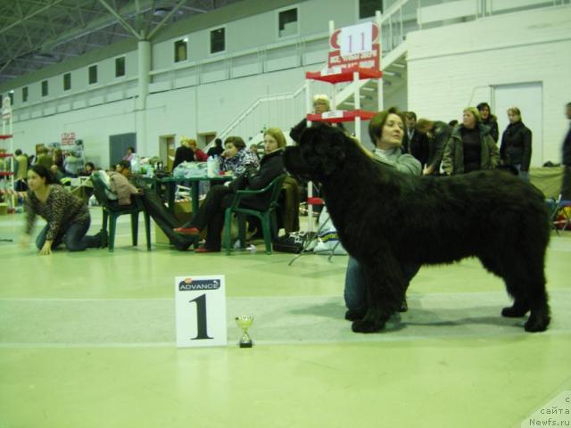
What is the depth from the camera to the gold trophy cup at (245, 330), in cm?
282.2
